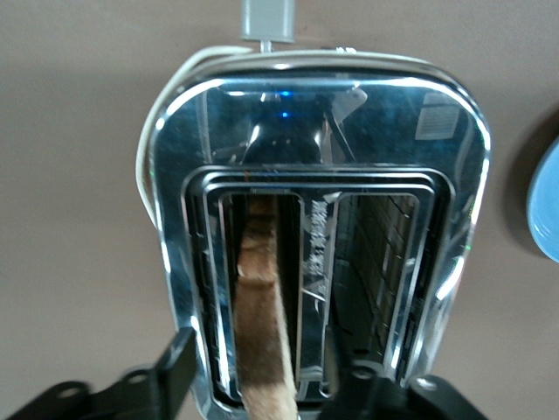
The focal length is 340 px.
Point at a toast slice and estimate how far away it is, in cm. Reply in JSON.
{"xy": [262, 341], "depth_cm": 13.6}
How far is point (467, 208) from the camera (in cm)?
15.3
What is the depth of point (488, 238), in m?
0.37
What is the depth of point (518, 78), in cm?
29.6
